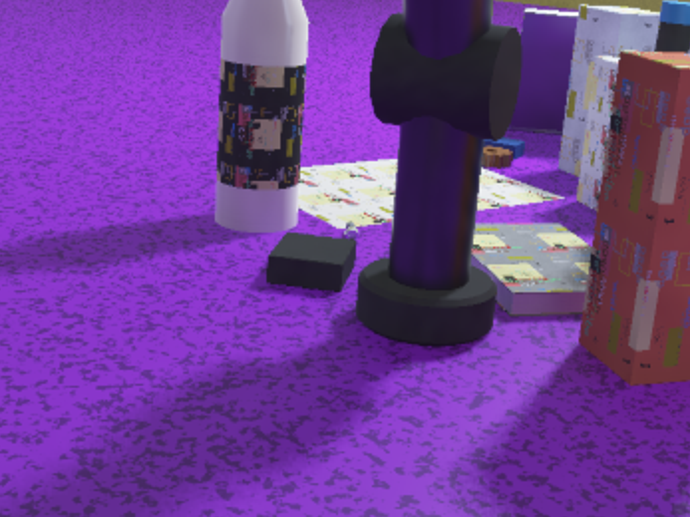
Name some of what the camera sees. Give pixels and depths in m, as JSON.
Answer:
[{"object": "box", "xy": [311, 261], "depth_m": 0.809}, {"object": "book", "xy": [533, 267], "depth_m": 0.841}, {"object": "bottle", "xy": [263, 80], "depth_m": 0.898}]

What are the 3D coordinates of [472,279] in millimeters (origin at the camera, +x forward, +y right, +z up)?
(758, 93, -15)

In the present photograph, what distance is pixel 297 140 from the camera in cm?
93.6

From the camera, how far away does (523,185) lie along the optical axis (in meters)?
1.172

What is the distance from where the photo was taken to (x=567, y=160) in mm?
1246

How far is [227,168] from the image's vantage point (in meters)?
0.933

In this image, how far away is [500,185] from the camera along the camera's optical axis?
3.820 ft

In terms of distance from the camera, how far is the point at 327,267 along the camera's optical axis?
808 mm

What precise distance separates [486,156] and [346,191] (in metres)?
0.231

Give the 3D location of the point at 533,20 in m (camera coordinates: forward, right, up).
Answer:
(1.311, 0.241, 0.304)

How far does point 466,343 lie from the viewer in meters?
0.732

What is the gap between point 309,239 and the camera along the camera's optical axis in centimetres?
85.7
